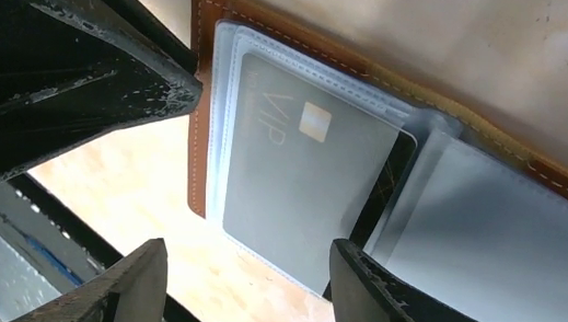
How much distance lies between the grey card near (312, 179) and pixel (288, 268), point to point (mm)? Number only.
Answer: 49
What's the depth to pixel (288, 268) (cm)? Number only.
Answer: 18.0
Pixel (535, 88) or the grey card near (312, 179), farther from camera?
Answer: grey card near (312, 179)
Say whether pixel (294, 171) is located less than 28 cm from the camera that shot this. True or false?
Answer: True.
